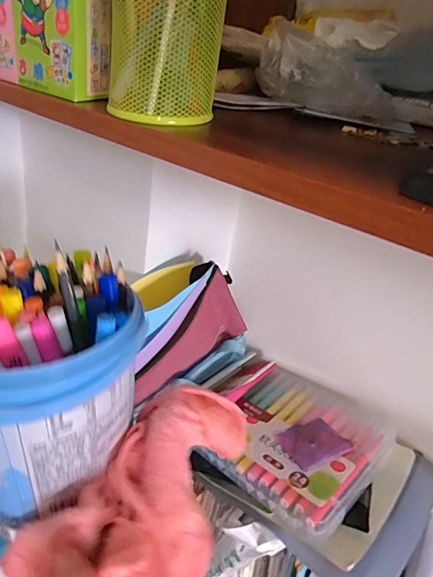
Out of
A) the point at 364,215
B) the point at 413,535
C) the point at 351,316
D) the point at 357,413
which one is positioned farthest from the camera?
the point at 351,316

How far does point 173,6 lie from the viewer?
0.247 meters

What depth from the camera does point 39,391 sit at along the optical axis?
7.76 inches

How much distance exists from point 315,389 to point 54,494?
458 millimetres

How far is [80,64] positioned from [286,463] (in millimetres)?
471

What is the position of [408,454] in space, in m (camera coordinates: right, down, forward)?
(0.223, 0.196, 0.582)

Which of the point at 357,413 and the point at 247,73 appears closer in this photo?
the point at 247,73

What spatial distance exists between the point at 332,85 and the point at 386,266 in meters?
0.409

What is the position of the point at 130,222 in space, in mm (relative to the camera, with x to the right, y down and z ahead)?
(-142, -109, 660)

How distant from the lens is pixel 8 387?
0.632ft

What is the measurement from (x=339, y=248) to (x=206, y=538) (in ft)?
1.760

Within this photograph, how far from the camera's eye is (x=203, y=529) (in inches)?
9.69

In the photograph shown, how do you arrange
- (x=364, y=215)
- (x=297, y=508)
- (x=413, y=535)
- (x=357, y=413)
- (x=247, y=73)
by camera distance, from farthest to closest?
(x=357, y=413) → (x=413, y=535) → (x=297, y=508) → (x=247, y=73) → (x=364, y=215)

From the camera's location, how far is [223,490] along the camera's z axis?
0.551 m

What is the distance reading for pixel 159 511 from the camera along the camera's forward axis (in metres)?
0.240

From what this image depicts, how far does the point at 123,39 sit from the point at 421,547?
0.590 metres

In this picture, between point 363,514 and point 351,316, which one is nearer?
point 363,514

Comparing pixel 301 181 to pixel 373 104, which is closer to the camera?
pixel 301 181

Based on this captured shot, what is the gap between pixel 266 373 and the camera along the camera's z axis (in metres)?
0.651

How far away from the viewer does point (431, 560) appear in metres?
0.530

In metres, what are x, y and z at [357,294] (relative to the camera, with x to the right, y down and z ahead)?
(0.210, 0.003, 0.700)

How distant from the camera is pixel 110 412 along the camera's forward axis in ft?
0.807

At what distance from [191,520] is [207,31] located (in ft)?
0.993
